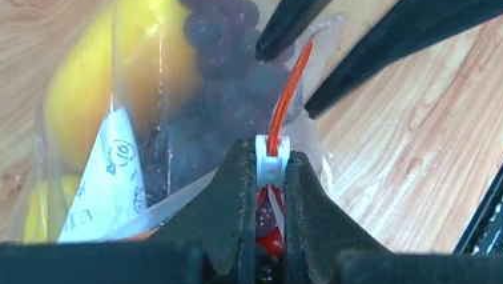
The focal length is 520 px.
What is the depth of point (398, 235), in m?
0.37
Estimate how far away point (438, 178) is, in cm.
38.9
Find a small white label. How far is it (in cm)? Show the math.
Position in the image: (111, 194)
Edges: (84, 173), (144, 195)
Span in the image = sqrt((144 - 84)^2 + (195 - 173)^2) = 64 px
Physical span ≈ 2.3 cm
Depth = focal length * physical span / span in the image = 520 * 2.3 / 64 = 18.7 cm
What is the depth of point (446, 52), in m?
0.42
